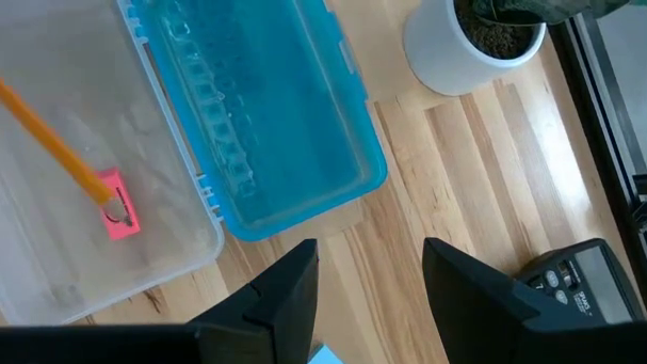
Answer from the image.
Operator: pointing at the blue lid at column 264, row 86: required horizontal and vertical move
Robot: left by 7.7 cm, then up by 3.8 cm
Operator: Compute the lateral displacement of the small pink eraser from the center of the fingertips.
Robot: left by 17.1 cm
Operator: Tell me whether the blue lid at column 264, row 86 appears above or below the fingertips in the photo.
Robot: above
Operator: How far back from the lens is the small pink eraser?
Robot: approx. 24.5 cm
